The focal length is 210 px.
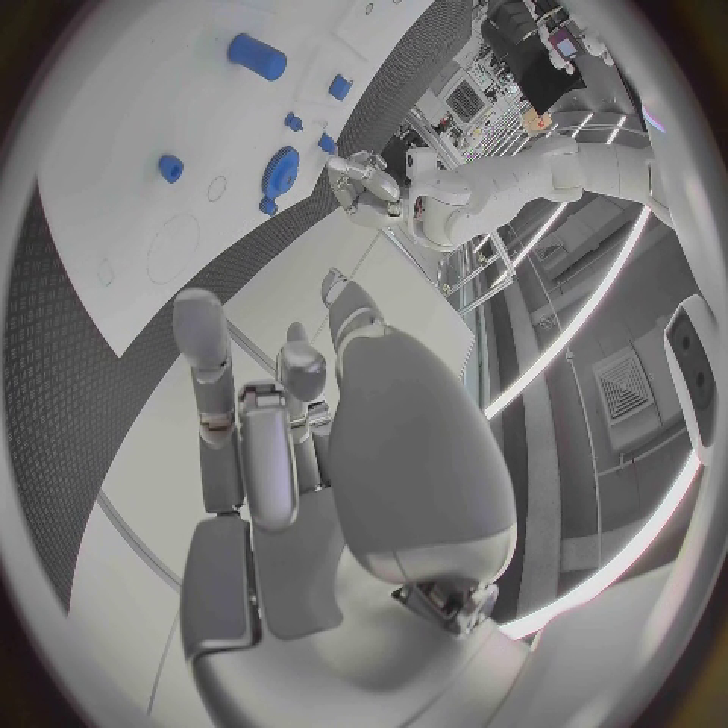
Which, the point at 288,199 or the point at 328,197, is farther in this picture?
the point at 328,197

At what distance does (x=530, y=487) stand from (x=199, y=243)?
2.67m

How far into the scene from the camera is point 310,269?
44.94 inches

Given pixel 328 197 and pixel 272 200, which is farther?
pixel 328 197

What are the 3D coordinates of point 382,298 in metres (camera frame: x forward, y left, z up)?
(1.312, -0.164, 0.351)

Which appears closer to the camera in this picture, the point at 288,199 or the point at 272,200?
the point at 272,200

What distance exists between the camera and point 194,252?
17.3cm

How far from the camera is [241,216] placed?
8.52 inches

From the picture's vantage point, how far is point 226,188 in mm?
157

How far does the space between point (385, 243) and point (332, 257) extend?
0.36 meters

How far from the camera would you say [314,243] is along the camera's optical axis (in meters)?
1.14

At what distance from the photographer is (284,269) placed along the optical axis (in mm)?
1063

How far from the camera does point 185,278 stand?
0.18m

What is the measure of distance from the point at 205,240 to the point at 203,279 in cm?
6.8

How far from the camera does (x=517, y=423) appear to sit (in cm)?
198.0

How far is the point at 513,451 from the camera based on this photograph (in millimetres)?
1900

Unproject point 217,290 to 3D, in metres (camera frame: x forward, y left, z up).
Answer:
(0.287, 0.234, 0.100)

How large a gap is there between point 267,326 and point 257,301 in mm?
128

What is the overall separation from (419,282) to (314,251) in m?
0.71

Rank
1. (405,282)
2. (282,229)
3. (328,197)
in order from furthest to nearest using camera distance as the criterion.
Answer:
(405,282), (328,197), (282,229)

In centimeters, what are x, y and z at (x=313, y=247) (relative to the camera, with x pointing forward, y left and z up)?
(113.3, 26.7, 56.0)

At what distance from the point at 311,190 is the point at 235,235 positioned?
20.4cm

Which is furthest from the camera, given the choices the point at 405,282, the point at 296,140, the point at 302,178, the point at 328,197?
the point at 405,282
